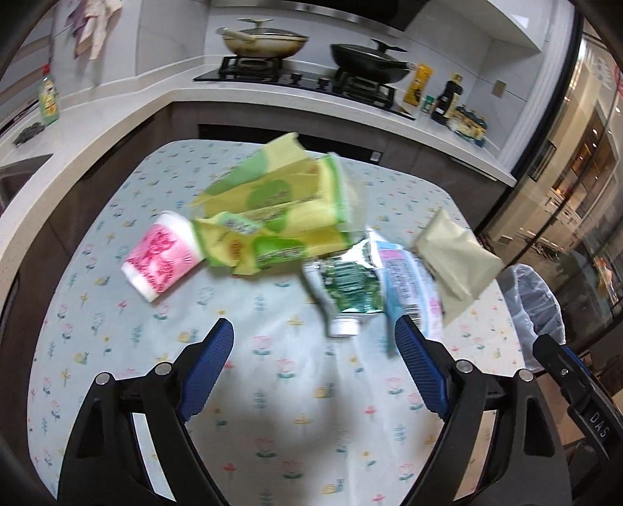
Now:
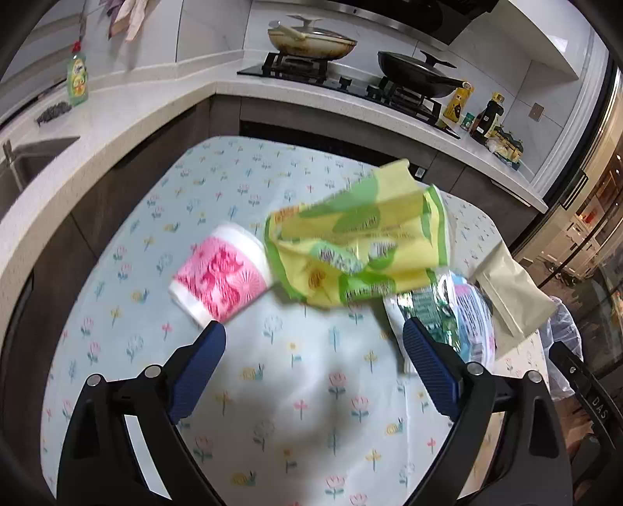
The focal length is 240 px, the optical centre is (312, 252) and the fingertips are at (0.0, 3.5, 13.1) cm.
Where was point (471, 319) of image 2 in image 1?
[402, 281]
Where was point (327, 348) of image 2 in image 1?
[252, 313]
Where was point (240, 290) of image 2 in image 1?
[173, 263]
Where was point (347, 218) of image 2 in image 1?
[257, 193]
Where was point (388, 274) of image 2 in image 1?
[298, 239]
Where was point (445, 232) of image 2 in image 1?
[341, 192]
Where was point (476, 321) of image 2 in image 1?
[409, 284]
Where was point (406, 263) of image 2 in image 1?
[303, 224]
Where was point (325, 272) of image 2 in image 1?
[241, 241]
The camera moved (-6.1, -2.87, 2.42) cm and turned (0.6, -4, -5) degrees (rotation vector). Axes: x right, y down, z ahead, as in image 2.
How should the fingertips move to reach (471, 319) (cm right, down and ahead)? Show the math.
Match in image 1: (402, 281)
Lens distortion: too large to triangulate
Depth by eye ≈ 20.6 cm
Right of the camera ≈ 16.8 cm
Down from the camera ≈ 7.0 cm
From the fingertips = (right, down, depth) - fingertips = (16.8, 7.0, 20.6) - (0.0, 3.5, 13.1) = (16.8, 3.5, 7.5) cm
Between the fingers? no
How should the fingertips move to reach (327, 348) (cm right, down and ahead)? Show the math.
Match in image 1: (252, 313)
Lens distortion: small
With the camera's turn undone = (252, 313) rotated by (-0.6, 4, 5) degrees = (264, 310)
Parallax in x = 264 - 327 = -63 px
Pixels from centre = 264 - 312 = -48 px
Depth = (focal length · move right - pixels from centre · move ahead) / parallax = (240 · (-6.1) - (-48) · 2.42) / (-63) = (-1464 - (-116.16)) / (-63) = -1347.84 / (-63) = 21.4 cm
Right of the camera ≈ 1.4 cm
Down from the camera ≈ 9.0 cm
From the fingertips = (right, down, depth) - fingertips = (1.4, 9.0, 21.4) - (0.0, 3.5, 13.1) = (1.4, 5.5, 8.3) cm
Between the fingers? no
